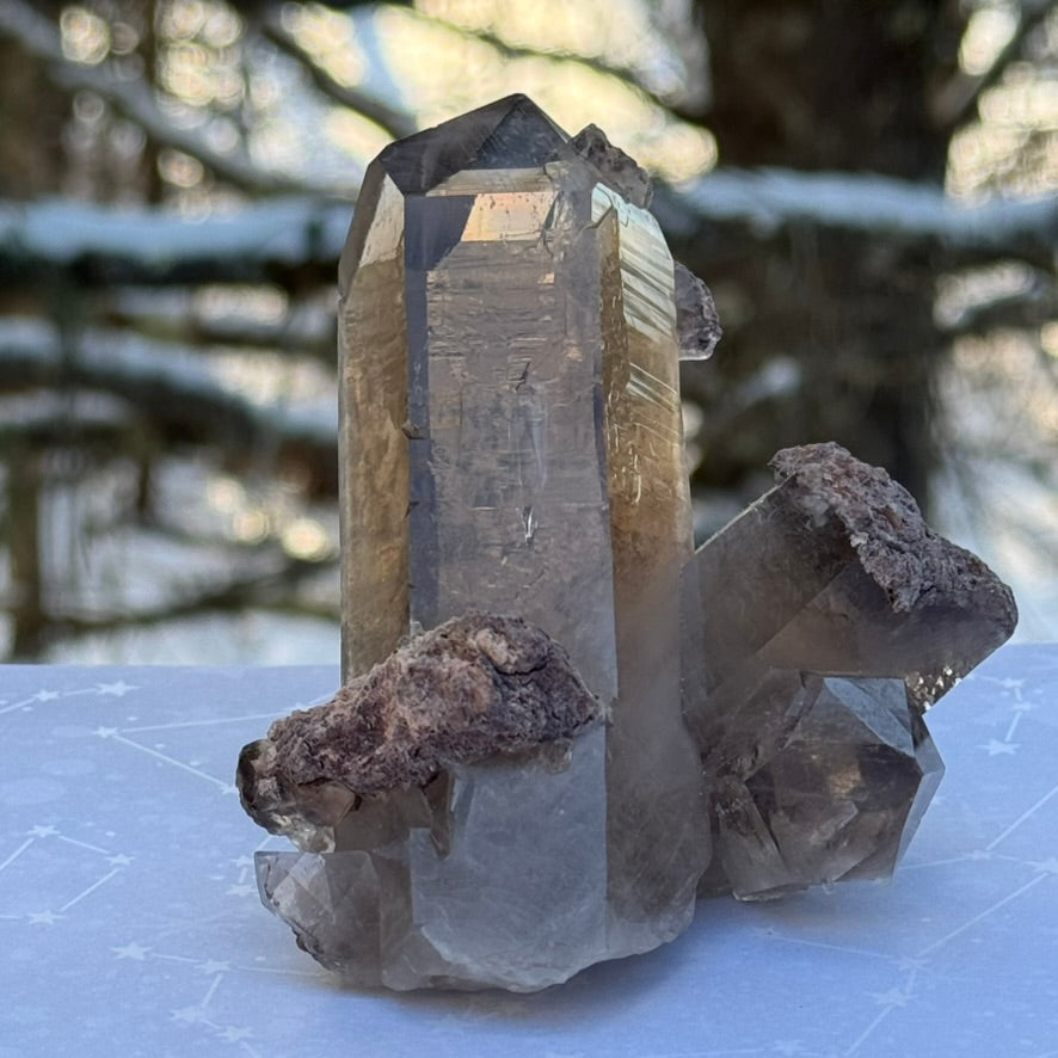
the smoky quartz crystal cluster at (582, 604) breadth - 6.9 centimetres
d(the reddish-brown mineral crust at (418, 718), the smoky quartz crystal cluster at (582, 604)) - 2.4 centimetres
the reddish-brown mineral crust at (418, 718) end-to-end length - 3.0 centimetres
